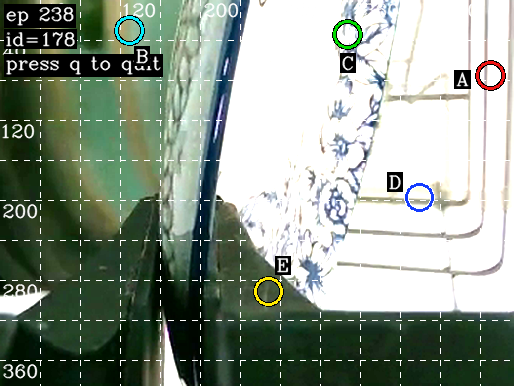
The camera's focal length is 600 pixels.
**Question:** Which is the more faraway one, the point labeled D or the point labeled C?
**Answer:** the point labeled D

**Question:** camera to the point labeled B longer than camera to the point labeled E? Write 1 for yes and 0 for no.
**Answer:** 1

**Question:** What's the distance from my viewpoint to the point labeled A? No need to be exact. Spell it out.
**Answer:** thirty-one centimetres

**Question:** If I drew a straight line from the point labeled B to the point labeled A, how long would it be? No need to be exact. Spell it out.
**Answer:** twenty-one centimetres

